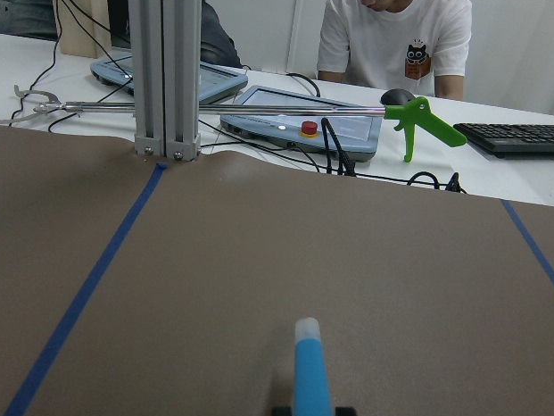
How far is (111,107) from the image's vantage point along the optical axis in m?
0.735

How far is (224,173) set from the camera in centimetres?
46.0

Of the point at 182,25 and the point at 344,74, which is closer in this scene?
the point at 182,25

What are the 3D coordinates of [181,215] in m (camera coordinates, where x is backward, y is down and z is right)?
(-0.392, 0.007, -0.091)

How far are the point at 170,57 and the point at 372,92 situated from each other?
2.593 ft

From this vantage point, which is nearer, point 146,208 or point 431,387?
point 431,387

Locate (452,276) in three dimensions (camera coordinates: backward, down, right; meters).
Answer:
(-0.373, 0.062, 0.159)

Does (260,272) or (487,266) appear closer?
(260,272)

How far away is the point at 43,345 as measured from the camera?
0.868 ft

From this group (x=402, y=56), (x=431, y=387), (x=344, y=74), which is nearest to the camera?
(x=431, y=387)

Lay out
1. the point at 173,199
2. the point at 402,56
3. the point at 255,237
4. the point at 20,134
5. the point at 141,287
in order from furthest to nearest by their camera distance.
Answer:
the point at 402,56 → the point at 20,134 → the point at 173,199 → the point at 255,237 → the point at 141,287

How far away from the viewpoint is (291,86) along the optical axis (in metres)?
1.041

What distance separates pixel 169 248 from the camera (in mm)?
352

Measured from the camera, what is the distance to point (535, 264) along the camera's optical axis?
0.404m

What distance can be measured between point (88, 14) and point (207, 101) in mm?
410

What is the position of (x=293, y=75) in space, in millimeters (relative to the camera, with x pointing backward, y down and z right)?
(-1113, -359, 43)

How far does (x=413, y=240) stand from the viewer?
0.408 meters

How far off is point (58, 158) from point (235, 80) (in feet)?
1.813

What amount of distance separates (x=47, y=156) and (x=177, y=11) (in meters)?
0.210

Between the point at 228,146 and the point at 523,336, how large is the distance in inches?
21.54

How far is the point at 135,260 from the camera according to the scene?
1.102 ft

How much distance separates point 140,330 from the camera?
0.927 feet

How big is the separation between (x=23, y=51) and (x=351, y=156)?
0.863 m
